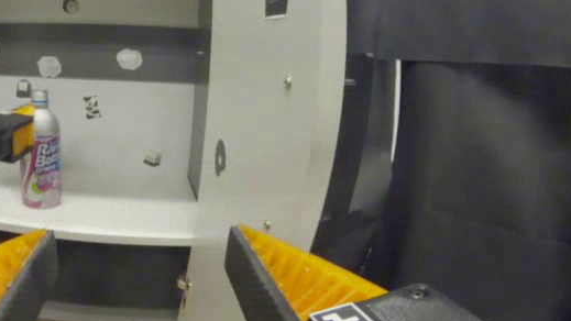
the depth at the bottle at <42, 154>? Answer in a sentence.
The distance between the lens and the bottle at <42, 154> is 0.405 meters.
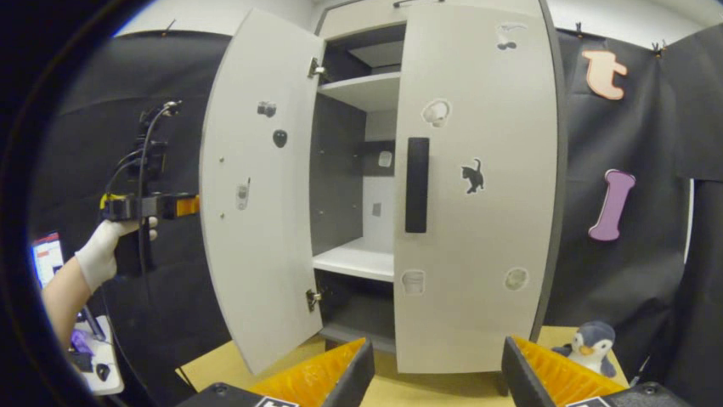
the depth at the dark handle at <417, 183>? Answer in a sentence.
The distance between the lens and the dark handle at <417, 183> is 0.398 meters.
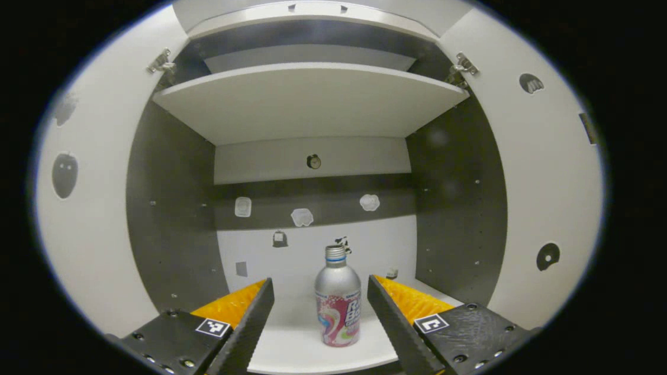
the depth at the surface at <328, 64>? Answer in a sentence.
The distance between the lens and the surface at <328, 64> is 0.191 meters.
